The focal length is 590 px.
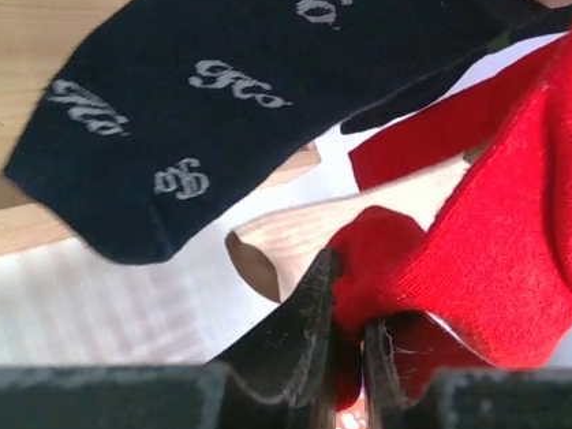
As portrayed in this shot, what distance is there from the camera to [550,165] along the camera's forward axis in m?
0.121

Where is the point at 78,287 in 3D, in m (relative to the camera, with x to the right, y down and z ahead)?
(-0.147, 0.052, 0.443)

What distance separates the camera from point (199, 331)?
1.638 ft

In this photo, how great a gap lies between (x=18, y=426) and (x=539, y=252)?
0.373 ft

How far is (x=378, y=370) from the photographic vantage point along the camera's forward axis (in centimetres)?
7.8

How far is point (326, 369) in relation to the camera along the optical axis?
0.082 m

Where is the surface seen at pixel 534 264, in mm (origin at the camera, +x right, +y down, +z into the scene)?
(54, 11, 123)

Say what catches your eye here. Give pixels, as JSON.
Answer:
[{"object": "black sock", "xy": [253, 36]}]

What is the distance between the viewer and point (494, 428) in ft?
0.101

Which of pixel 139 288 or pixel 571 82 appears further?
pixel 139 288

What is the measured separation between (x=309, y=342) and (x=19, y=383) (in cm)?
5.5

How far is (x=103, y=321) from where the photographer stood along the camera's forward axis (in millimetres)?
446

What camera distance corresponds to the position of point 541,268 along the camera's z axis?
124mm

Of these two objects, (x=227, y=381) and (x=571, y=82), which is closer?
(x=227, y=381)

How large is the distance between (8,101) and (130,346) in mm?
201

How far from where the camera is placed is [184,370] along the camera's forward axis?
3.5 centimetres
